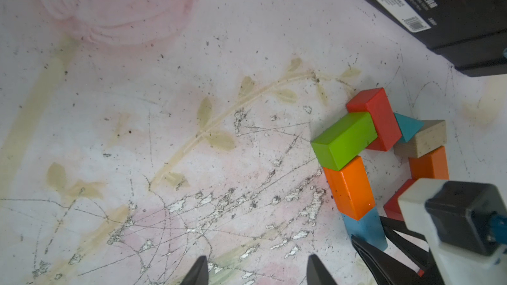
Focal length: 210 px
Query: How far is it from the fingertips to the plain-wood brick near (426,138) in cm? Digits only.
Result: 26.8
Query: In tool terms, how much left/right and up/down until the tool tip points at the notch-side red brick near (378,117) in cm?
Result: 12.7 to the right; 1.3 up
Query: In gripper-forward terms, how far away is the green brick near (344,141) from the tips in cm? Digits only.
Result: 12.9
Query: Is the teal triangle less than 20 centimetres from the gripper's fingertips? Reply YES or NO.
Result: NO
Query: Horizontal alignment with the green brick near (344,141) requires moving which way, left or right?
Result: right
Query: What's the forward offset of the notch-side red brick near (378,117) from the fingertips along the tool axis in cm? Digits only.
Result: 15.2
Query: Distance between end-effector fingertips and the light blue brick near (364,229) in cm? Digits only.
Result: 18.4
